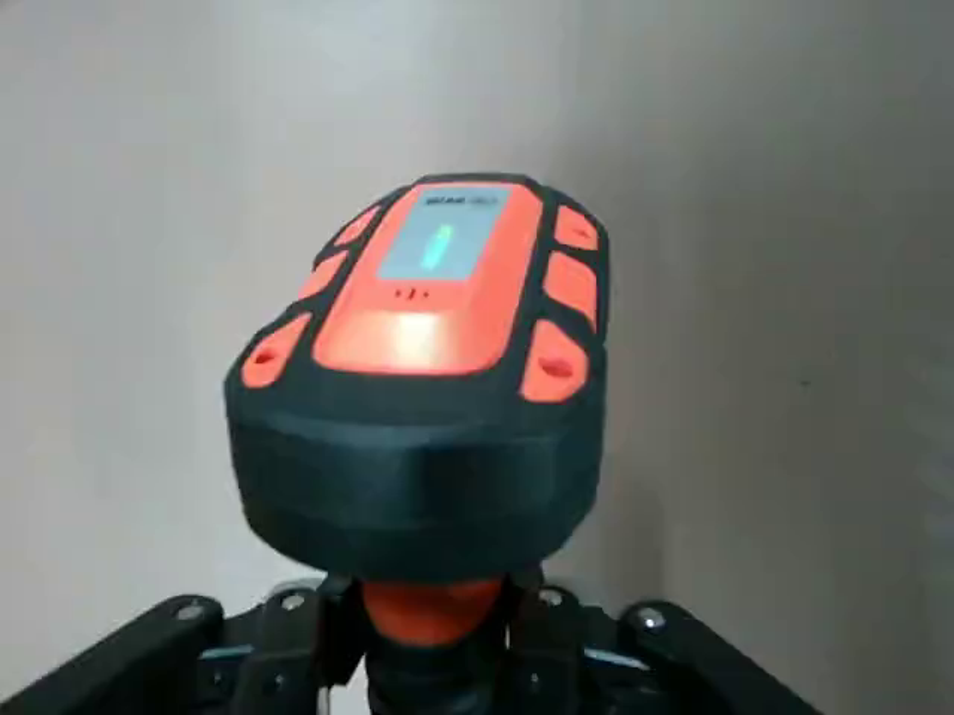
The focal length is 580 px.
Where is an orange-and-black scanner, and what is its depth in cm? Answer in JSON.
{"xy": [415, 410], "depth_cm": 7.9}
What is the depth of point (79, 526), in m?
0.320
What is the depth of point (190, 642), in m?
0.102
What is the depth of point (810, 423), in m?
0.300
